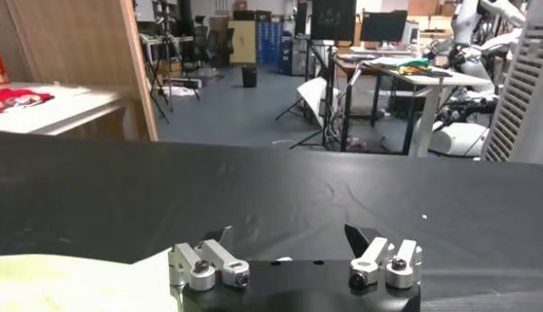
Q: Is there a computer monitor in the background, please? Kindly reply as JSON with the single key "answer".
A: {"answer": "yes"}
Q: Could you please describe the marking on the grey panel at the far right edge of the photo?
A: It has a column of dark, slot-like horizontal stripes.
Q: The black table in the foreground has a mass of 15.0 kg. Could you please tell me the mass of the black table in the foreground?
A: The black table in the foreground has a mass of 15.0 kg.
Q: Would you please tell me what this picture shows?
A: A gripper with metal jaw parts is over a black surface, with a cluttered workshop or lab behind it containing desks, monitors, stands and white robotic equipment.
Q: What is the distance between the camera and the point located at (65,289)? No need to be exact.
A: around 28 centimeters
